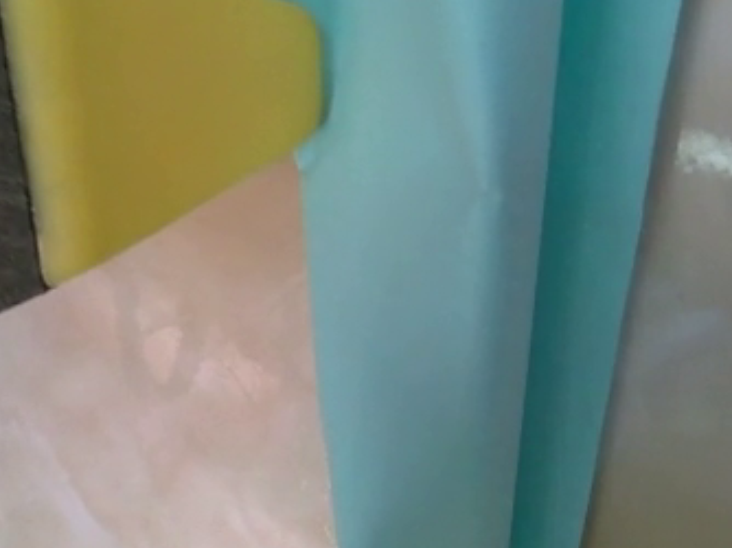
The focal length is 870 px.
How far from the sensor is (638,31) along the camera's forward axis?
0.088 meters

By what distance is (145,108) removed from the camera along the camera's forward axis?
81mm

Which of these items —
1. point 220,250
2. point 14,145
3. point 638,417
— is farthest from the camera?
point 220,250

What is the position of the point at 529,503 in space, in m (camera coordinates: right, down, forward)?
(0.018, 0.026, 0.097)

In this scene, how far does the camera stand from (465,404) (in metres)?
0.094

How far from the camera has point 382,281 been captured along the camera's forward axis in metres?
0.098

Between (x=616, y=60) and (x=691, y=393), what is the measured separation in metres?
0.035

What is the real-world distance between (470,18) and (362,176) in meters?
0.021

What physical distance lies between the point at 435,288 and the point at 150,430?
0.066 m

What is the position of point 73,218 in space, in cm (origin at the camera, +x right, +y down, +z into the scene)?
(-2.6, -0.5, 7.7)

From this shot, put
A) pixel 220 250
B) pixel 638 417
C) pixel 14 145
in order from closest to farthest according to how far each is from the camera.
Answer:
1. pixel 14 145
2. pixel 638 417
3. pixel 220 250

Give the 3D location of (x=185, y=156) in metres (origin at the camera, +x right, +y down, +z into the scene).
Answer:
(-0.018, -0.012, 0.086)

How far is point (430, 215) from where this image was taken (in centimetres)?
9.2

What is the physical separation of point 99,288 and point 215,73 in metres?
0.066

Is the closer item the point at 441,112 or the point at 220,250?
the point at 441,112

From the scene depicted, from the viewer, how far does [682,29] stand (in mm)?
89

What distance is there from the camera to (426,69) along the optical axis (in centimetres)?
9.1

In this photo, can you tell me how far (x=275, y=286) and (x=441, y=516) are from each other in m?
0.042

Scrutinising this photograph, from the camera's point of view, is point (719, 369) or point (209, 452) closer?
point (719, 369)

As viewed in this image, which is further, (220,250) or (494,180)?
(220,250)

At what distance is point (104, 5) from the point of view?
0.075 meters

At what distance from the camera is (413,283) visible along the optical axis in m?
0.095

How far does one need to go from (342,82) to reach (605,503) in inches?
2.21
